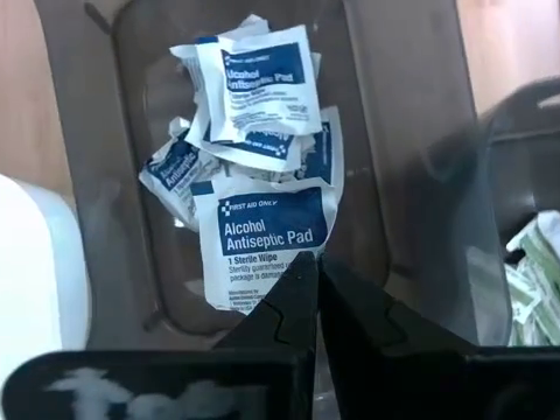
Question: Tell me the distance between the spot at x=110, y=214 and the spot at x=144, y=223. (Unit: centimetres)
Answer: Just about 1.7 cm.

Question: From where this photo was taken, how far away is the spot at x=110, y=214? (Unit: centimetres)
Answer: It's roughly 18.9 cm from the lens.

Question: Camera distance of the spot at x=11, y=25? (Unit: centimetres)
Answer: I'd estimate 18.8 cm.

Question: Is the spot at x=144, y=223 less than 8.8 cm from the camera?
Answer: no

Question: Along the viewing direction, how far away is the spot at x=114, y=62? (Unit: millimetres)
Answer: Around 190 mm.

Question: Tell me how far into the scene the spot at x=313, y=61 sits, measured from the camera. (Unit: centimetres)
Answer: 18.5 cm from the camera.

